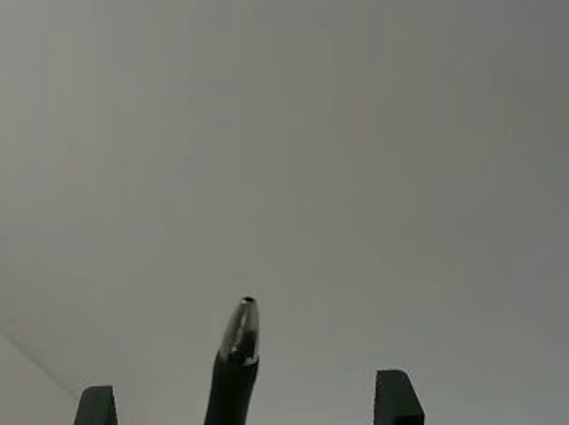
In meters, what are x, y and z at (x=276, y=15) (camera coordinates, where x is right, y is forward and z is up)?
(-0.004, 0.262, 0.082)

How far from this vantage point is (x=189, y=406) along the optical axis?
2.116 ft

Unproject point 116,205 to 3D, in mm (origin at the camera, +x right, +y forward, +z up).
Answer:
(-116, 431, 5)

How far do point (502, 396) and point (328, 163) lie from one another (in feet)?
0.60

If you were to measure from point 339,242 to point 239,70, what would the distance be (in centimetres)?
11.3

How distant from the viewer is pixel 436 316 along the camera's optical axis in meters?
0.36

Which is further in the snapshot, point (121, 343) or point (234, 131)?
point (121, 343)

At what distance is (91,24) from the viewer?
1.035 feet

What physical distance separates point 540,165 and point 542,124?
0.02 meters

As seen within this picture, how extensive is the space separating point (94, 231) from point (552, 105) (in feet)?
1.12

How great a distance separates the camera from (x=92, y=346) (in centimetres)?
65.4

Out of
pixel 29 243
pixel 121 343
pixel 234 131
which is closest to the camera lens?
pixel 234 131

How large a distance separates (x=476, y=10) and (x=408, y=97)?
48 millimetres

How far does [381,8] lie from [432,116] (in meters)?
0.05

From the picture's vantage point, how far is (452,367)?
0.38 meters

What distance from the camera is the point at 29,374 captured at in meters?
0.74

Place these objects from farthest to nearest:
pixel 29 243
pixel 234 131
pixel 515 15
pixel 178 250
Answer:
1. pixel 29 243
2. pixel 178 250
3. pixel 234 131
4. pixel 515 15

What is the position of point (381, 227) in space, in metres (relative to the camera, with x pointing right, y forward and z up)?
(0.048, 0.326, -0.008)

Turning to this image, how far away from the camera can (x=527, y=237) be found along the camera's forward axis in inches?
11.22

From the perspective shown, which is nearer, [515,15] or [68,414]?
[515,15]

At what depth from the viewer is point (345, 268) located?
365 mm

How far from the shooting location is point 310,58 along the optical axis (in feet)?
0.89

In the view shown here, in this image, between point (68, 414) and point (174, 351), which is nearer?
point (174, 351)
